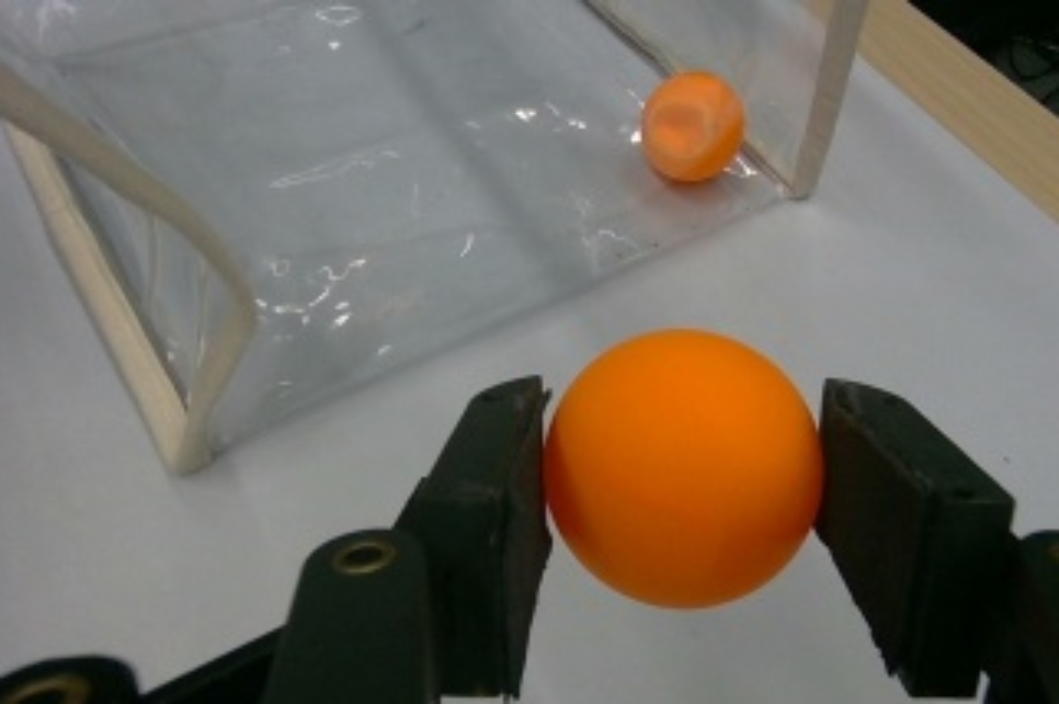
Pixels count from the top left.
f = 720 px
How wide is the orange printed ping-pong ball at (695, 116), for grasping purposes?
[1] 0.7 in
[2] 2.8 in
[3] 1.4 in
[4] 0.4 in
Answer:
[3]
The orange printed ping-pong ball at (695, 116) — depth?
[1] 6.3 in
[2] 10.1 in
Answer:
[2]
